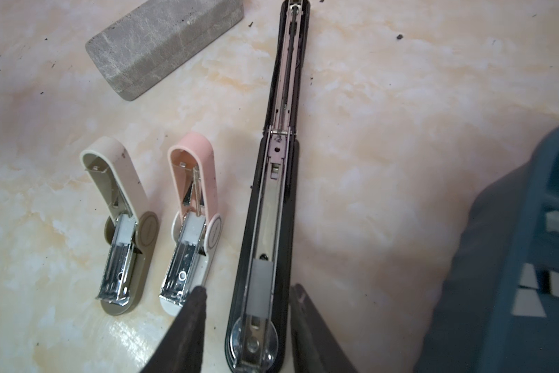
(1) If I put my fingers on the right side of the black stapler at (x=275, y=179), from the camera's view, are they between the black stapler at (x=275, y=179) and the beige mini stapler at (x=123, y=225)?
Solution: No
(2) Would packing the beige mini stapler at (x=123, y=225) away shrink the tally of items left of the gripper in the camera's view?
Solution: Yes
